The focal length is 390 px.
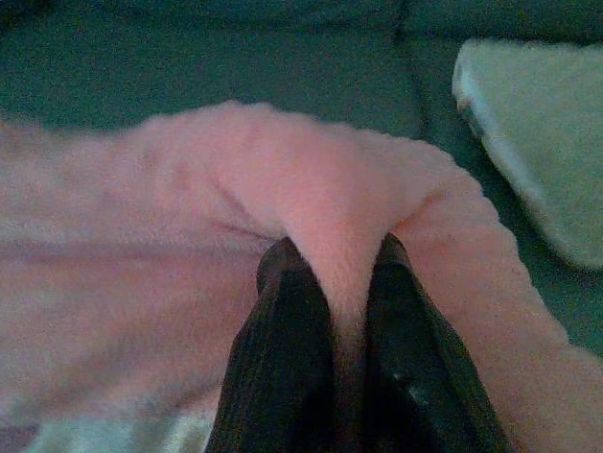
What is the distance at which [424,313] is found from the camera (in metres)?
0.062

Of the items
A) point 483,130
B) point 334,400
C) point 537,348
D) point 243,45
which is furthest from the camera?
point 243,45

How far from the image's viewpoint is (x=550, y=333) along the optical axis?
0.299 feet

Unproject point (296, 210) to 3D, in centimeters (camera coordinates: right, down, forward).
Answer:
(-0.1, -0.3, 7.7)

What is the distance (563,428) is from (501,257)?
5.5 centimetres

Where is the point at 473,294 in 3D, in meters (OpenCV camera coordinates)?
(0.044, 0.017, 0.099)

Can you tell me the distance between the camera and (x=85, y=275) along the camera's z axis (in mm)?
98

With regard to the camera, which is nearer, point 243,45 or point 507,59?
point 507,59

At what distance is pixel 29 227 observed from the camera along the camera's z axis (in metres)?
0.112

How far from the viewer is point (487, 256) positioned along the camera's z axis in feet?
0.368

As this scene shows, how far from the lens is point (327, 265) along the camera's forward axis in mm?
68

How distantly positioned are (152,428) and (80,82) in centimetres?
45.2

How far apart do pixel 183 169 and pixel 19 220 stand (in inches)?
1.99

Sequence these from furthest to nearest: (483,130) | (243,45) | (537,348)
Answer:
(243,45)
(483,130)
(537,348)

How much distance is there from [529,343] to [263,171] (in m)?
0.072

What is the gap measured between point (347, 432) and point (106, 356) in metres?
0.053

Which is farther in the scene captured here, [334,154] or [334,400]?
[334,154]

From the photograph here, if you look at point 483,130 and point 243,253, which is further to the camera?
point 483,130

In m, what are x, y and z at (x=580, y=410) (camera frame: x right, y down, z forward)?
(0.051, 0.034, 0.071)

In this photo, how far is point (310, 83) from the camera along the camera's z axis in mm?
431

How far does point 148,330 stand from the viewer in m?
0.086

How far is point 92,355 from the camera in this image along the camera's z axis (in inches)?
3.24
